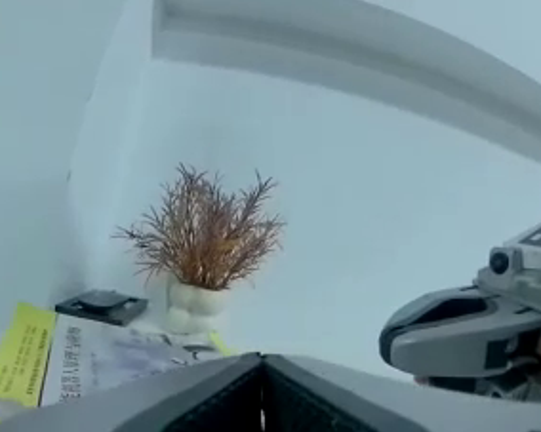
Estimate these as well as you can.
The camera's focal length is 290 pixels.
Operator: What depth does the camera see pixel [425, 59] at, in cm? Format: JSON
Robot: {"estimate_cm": 68.3}
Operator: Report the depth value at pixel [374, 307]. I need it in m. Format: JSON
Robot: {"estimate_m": 0.667}
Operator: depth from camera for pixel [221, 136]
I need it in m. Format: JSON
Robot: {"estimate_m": 0.645}
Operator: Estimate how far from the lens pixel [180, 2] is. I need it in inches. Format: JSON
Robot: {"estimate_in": 24.1}
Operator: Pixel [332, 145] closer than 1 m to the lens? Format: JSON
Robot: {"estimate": true}
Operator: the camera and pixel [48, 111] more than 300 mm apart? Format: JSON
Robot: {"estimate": true}
